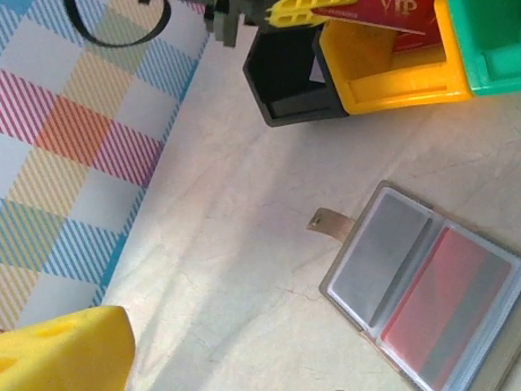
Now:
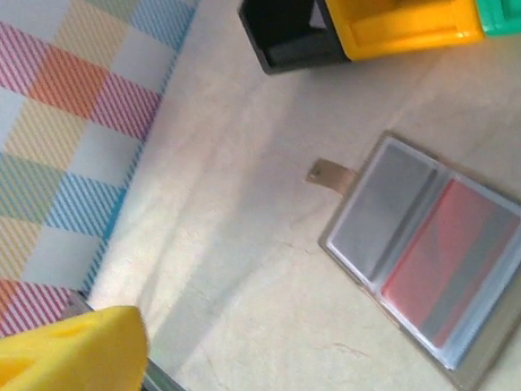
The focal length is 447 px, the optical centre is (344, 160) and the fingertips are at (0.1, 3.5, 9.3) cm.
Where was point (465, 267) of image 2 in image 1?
[461, 312]
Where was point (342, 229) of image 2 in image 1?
[342, 275]
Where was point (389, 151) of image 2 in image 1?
[386, 200]
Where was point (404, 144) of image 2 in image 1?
[401, 194]
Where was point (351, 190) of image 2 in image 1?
[351, 238]
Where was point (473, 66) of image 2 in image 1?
[463, 122]
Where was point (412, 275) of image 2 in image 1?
[411, 320]
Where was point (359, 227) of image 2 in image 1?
[359, 273]
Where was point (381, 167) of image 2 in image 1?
[379, 215]
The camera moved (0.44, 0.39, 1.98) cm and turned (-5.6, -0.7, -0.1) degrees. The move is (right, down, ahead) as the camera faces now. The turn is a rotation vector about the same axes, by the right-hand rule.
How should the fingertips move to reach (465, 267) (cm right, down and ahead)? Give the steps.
Same point in image 1: (461, 312)
Lens distortion: small
Corrected for the turn = (461, 312) rotated by (5.6, 0.7, 0.1) degrees = (463, 265)
Parallax in x = 463 - 465 = -2 px, too small to triangulate
Estimated depth ≈ 24.9 cm
Right of the camera = (x - centre x) * depth / focal length = (465 - 344) * 24.9 / 447 = 6.7 cm
Down from the camera = (y - centre y) * depth / focal length = (267 - 160) * 24.9 / 447 = 6.0 cm
Offset = (right, down, depth) - fingertips = (6.7, 6.0, 24.9) - (0.1, 3.5, 9.3) = (6.6, 2.5, 15.6) cm
Is that point where the fingertips would close? no
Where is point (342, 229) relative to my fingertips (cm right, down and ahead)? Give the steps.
Same point in image 1: (342, 275)
Lens distortion: small
Corrected for the turn = (342, 275) rotated by (5.6, 0.7, 0.1) degrees = (347, 229)
Parallax in x = 347 - 342 = 5 px, too small to triangulate
Estimated depth ≈ 32.9 cm
Right of the camera = (x - centre x) * depth / focal length = (342 - 344) * 32.9 / 447 = -0.1 cm
Down from the camera = (y - centre y) * depth / focal length = (229 - 160) * 32.9 / 447 = 5.1 cm
Offset = (right, down, depth) - fingertips = (-0.1, 5.1, 32.9) - (0.1, 3.5, 9.3) = (-0.2, 1.6, 23.6) cm
Is that point where the fingertips would close? no
